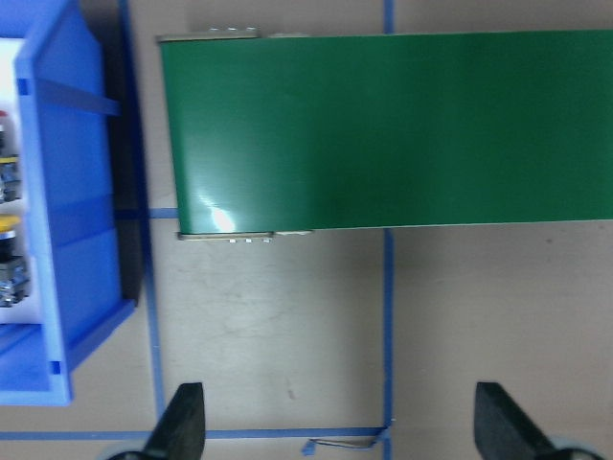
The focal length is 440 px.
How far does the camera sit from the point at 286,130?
35.3 centimetres

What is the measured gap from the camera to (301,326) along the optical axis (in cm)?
45.5

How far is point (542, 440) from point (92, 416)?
1.580ft

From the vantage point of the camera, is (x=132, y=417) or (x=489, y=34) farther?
(x=132, y=417)

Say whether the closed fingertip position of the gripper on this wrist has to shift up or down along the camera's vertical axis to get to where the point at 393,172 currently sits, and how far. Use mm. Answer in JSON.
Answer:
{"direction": "up", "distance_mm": 106}

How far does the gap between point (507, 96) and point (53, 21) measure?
337 millimetres

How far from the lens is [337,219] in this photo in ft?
1.195

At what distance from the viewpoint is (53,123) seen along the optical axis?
12.23 inches

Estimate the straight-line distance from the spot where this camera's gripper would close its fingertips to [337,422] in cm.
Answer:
34.7

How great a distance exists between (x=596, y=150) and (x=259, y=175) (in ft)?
0.900

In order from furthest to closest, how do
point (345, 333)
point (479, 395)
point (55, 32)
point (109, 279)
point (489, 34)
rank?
point (345, 333) → point (109, 279) → point (489, 34) → point (55, 32) → point (479, 395)

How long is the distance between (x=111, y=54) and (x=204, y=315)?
0.863 feet

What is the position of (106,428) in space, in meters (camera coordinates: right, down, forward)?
(-0.215, 0.210, 0.472)

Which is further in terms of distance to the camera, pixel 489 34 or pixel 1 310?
pixel 1 310

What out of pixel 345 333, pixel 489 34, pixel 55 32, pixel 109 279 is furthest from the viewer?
pixel 345 333

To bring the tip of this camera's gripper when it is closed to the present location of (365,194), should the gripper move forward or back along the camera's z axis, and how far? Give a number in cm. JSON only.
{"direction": "forward", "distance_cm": 20.2}

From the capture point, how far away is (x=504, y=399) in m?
0.131

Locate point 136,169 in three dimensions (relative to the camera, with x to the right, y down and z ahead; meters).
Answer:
(-0.165, -0.060, 0.425)

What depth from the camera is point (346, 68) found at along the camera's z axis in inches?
13.62

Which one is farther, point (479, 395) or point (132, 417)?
point (132, 417)

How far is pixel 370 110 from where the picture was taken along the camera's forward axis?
352mm

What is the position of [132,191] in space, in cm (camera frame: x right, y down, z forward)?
(-17.0, -3.9, 42.8)

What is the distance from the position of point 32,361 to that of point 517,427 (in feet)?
1.214

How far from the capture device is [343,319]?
455mm

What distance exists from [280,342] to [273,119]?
0.230 metres

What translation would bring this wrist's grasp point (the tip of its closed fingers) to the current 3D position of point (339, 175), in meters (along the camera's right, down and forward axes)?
(0.012, -0.103, 0.199)

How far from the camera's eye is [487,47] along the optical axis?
344 mm
